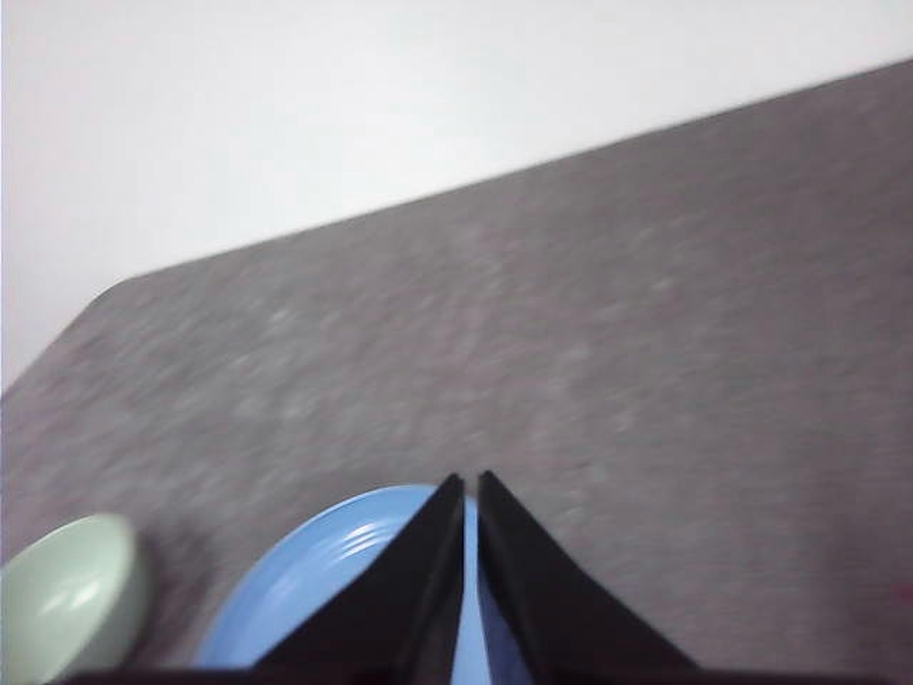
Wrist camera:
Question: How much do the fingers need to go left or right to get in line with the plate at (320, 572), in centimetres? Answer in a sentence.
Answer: For the fingers to line up with the plate at (320, 572), the hand should shift 9.1 centimetres to the left.

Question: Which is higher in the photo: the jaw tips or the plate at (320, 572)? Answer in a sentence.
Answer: In the photo, the jaw tips appear higher than the plate at (320, 572).

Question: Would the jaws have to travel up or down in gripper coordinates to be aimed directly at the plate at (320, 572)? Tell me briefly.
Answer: Shift down.

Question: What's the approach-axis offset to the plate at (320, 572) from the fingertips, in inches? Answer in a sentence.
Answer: The approach-axis offset between the TCP and the plate at (320, 572) is 8.4 inches.

